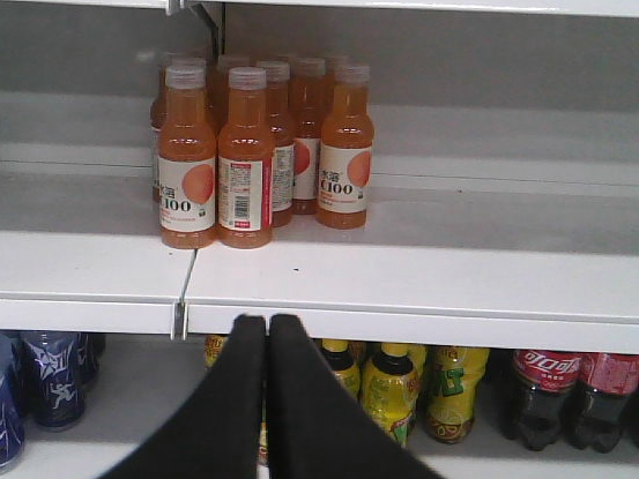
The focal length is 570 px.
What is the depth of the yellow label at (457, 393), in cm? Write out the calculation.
True span ~ 5.7 cm
Endpoints: (430, 390), (474, 396)
Span in the image = sqrt((474 - 430)**2 + (396 - 390)**2) = 44 px
Distance = focal length * true span / span in the image = 570 * 5.7 / 44 = 73.8 cm
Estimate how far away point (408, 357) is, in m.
0.670
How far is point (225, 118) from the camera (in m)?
0.635
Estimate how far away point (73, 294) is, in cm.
55.1
